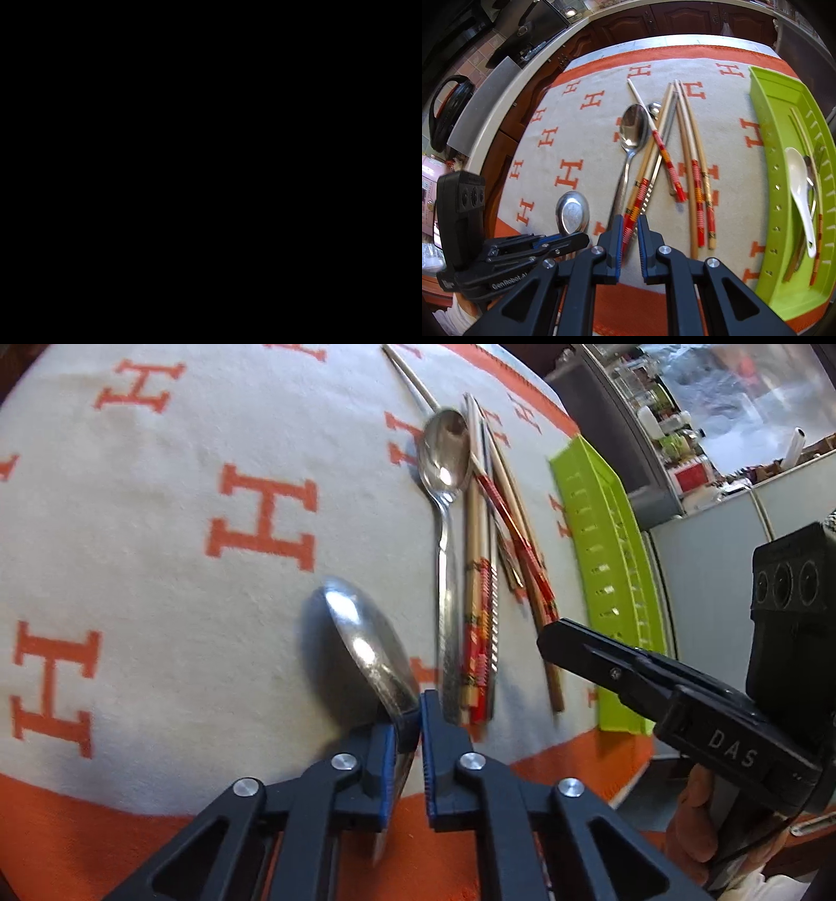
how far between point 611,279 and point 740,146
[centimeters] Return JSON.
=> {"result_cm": 18.6}
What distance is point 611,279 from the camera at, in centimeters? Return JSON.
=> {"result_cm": 6.7}
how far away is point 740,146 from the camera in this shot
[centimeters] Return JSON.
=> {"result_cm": 15.1}
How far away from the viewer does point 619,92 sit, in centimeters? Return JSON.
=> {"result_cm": 24.9}
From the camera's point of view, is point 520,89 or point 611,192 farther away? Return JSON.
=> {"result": "point 520,89"}
